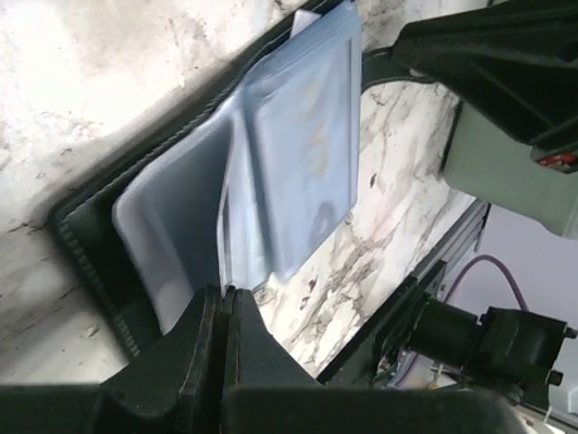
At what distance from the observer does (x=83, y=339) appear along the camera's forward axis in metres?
0.143

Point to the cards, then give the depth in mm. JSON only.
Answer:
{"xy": [307, 157], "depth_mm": 197}

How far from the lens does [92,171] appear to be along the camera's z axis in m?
0.127

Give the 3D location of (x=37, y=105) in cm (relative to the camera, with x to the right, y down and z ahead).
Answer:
(-5.7, -2.6, 10.8)

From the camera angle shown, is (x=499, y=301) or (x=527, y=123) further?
(x=499, y=301)

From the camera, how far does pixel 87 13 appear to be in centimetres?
11.3

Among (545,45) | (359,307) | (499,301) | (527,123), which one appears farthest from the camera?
(499,301)

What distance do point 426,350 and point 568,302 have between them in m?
0.355

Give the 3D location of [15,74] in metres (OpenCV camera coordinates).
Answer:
(-0.059, -0.031, 0.102)

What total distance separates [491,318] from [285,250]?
37.7 cm

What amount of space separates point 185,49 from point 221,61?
0.017 m

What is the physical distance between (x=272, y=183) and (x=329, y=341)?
0.197 m

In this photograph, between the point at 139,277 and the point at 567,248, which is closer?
the point at 139,277

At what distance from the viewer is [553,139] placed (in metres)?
0.230

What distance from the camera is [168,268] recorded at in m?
0.158

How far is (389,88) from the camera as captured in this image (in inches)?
11.52

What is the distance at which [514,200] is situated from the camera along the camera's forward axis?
424 mm

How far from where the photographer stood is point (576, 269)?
73.9cm
